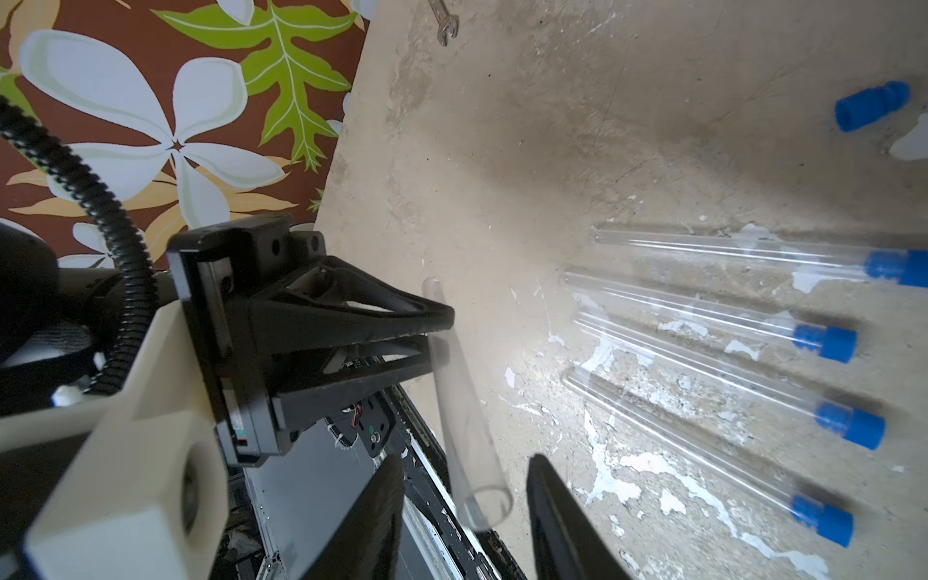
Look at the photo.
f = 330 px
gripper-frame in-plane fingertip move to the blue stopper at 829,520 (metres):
0.186 to the right; 0.084 down
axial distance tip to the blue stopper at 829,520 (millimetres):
37
